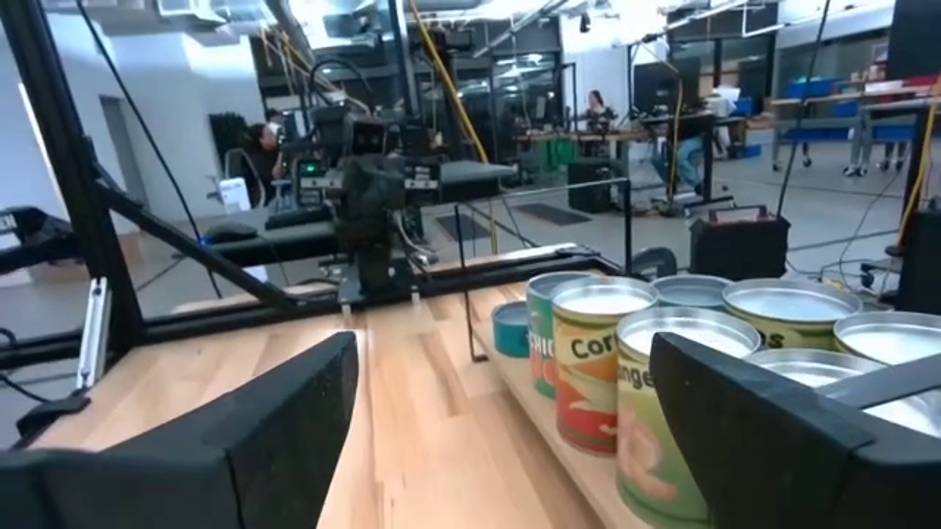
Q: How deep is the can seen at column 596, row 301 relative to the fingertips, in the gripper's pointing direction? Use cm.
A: 19.1 cm
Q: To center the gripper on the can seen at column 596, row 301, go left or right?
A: Right
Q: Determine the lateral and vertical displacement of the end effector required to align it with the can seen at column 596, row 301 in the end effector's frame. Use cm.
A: Right by 7.4 cm / down by 7.6 cm
